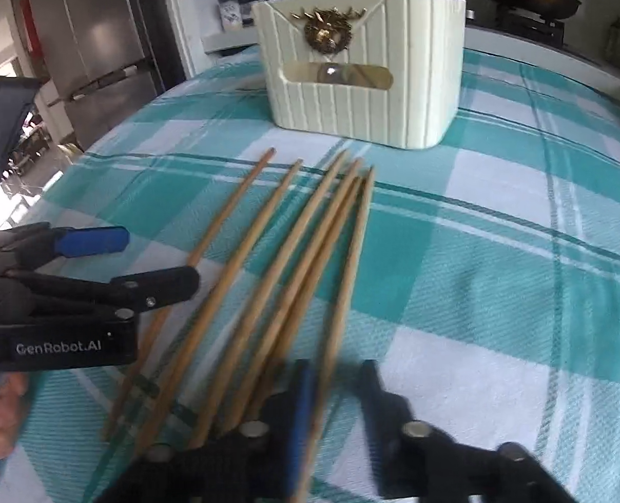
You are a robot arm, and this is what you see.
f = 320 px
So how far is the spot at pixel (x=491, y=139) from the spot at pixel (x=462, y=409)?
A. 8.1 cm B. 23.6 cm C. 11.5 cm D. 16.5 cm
B
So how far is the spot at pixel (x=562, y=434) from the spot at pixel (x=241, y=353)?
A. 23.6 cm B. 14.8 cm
B
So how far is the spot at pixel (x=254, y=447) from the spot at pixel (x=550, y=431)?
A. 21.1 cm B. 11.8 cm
B
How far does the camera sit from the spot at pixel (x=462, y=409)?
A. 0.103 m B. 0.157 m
A
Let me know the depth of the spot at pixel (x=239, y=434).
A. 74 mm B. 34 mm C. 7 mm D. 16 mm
A
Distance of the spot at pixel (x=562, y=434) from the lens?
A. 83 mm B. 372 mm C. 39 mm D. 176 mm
A
